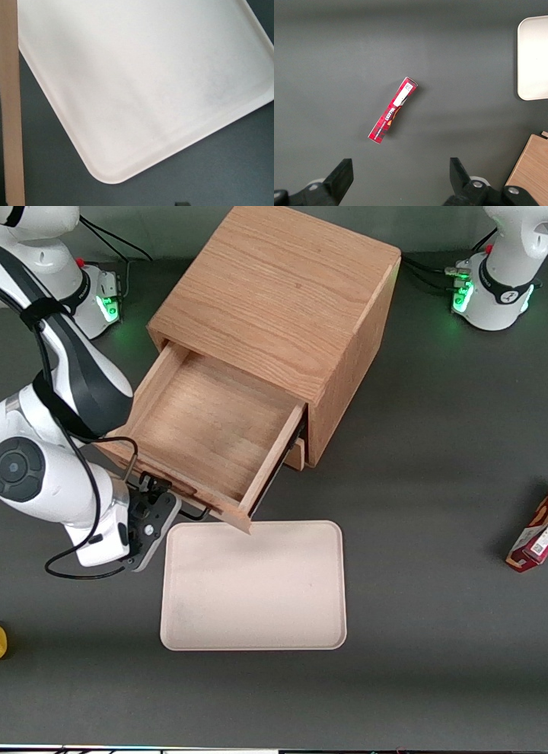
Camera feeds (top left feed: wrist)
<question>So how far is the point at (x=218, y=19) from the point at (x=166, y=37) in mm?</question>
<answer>65 millimetres.</answer>
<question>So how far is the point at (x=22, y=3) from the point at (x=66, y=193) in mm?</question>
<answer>264 millimetres.</answer>
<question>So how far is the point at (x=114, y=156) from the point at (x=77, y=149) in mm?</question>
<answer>49 millimetres.</answer>
